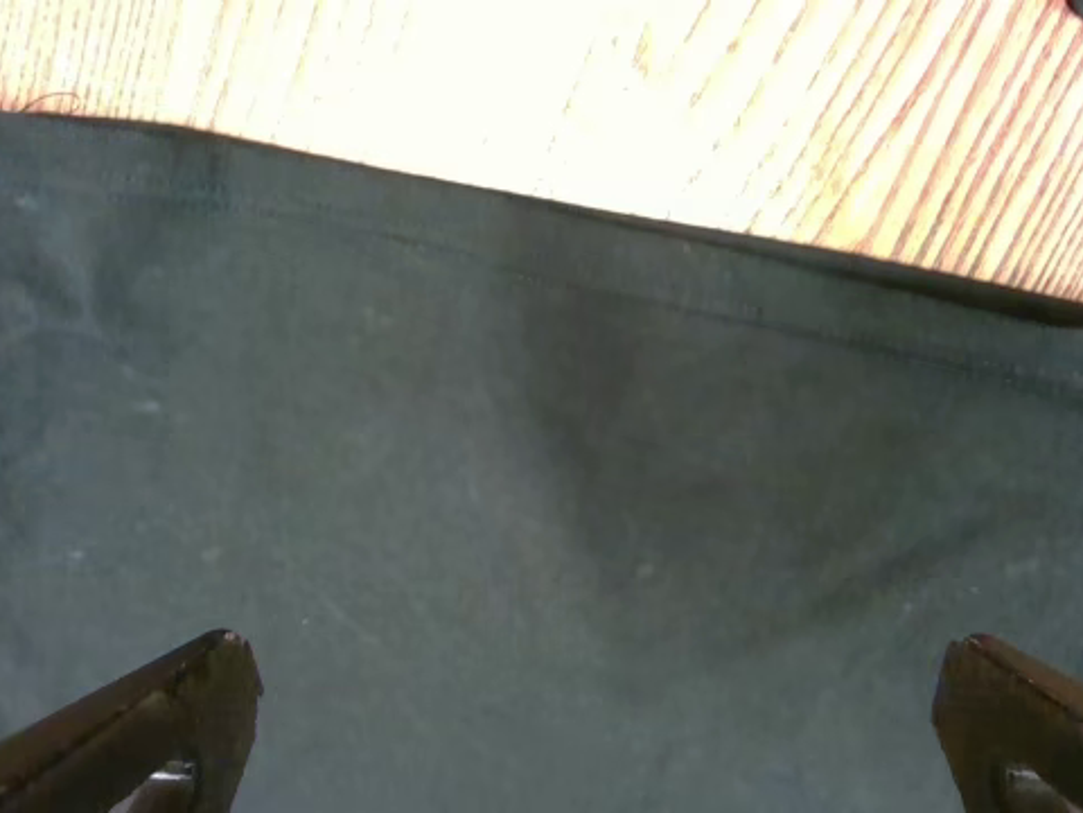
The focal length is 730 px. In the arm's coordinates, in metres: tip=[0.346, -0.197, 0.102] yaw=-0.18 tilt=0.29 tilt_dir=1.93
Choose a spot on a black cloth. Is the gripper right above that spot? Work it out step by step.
Black cloth: at (599, 482)
Where the gripper would land: (658, 461)
Gap right in the picture ≈ -0.017 m
Gap up in the picture ≈ -0.007 m
Picture right, in the arm's axes = (cos(yaw), sin(yaw)) = (cos(-0.18), sin(-0.18)) = (0.984, -0.179)
Picture up, in the arm's axes = (-sin(yaw), cos(yaw)) = (0.179, 0.984)
Move = gap right × picture right + gap up × picture up = -0.017 × (0.984, -0.179) + (-0.007) × (0.179, 0.984) = (-0.018, -0.004) m
New position = tip + move = (0.346, -0.197) + (-0.018, -0.004) = (0.328, -0.201) m
Length of the move = √((-0.018)² + (-0.004)²) = 0.018 m
Lined up (within 0.02 m)? 0.018 < 0.02, so yes
